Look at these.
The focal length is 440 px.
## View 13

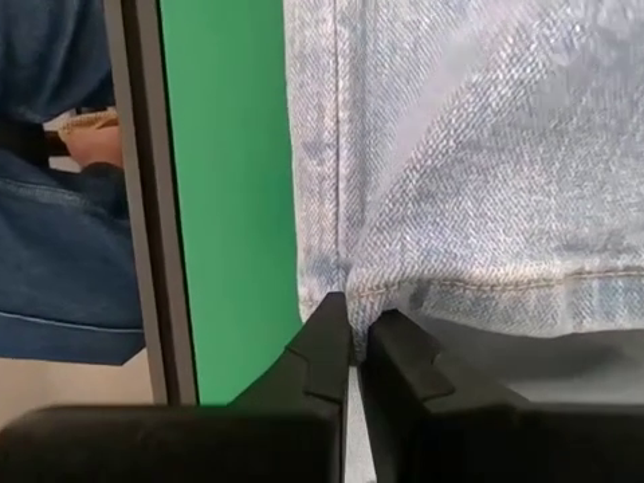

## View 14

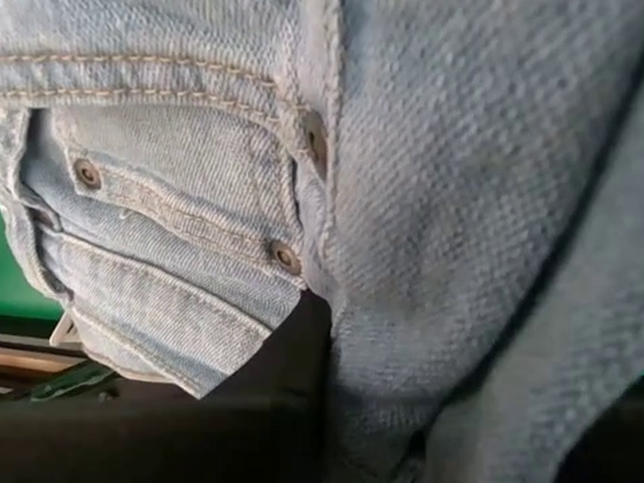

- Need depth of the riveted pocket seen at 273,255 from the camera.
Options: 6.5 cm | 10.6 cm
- 10.6 cm
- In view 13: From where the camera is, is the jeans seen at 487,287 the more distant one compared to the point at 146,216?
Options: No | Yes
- No
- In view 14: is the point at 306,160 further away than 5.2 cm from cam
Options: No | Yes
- Yes
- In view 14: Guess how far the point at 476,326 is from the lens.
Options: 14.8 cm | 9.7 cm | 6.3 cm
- 6.3 cm
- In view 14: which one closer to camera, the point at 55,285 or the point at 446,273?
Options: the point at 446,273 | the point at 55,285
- the point at 446,273
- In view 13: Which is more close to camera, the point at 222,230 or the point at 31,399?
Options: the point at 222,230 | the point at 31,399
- the point at 222,230
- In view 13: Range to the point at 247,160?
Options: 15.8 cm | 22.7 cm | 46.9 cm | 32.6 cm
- 15.8 cm
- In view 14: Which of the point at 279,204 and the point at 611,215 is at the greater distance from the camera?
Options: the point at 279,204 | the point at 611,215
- the point at 279,204
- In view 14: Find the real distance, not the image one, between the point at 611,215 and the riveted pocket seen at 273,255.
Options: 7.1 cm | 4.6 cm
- 7.1 cm
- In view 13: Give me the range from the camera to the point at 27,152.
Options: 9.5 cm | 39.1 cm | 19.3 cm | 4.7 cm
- 39.1 cm
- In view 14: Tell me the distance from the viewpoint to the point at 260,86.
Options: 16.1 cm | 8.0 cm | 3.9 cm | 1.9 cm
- 8.0 cm
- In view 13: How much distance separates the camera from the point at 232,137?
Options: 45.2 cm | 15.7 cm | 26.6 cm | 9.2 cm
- 15.7 cm
